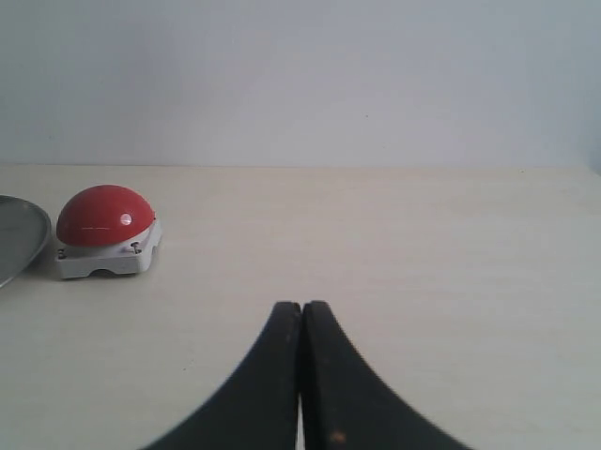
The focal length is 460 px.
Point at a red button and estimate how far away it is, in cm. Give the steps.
Position in the image: (105, 215)
Opposite edges: (105, 185), (105, 245)
Apparent size = 245 − 185 = 60 px
True size ≈ 6.4 cm
Depth = focal length × true size ÷ apparent size = 460 × 6.4 ÷ 60 = 49.1 cm
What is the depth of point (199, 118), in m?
0.688
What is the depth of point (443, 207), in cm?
61.5
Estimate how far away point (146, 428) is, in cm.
32.4
